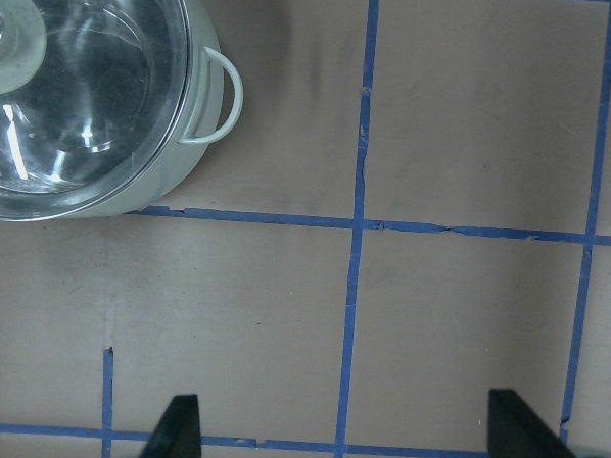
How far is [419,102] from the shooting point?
466 millimetres

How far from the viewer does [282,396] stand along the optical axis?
1.624ft

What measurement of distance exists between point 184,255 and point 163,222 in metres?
0.039

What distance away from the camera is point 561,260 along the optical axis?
0.482m

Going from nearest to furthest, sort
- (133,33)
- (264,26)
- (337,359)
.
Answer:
(133,33) < (264,26) < (337,359)

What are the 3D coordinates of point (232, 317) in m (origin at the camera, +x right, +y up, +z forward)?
(-0.075, -0.092, 0.487)

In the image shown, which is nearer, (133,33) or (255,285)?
(133,33)

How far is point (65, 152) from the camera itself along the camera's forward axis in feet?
1.288

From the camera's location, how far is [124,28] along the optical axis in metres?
0.401

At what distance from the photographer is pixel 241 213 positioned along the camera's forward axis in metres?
0.476

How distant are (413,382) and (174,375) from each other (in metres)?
0.249

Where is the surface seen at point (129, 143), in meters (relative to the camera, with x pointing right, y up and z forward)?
(-0.150, 0.073, 0.403)

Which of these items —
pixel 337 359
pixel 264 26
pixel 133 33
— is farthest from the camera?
pixel 337 359

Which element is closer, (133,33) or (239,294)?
(133,33)

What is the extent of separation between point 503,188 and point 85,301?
44.0 cm

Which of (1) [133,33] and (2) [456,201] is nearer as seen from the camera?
(1) [133,33]

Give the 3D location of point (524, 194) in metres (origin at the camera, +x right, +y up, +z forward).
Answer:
(0.222, 0.035, 0.475)

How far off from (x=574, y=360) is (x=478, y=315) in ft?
0.376

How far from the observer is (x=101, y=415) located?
0.496 metres

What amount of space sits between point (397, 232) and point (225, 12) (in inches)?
10.81

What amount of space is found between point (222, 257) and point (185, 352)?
0.107 meters

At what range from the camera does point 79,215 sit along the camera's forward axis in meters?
0.362

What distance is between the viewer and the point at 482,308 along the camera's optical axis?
1.597 ft
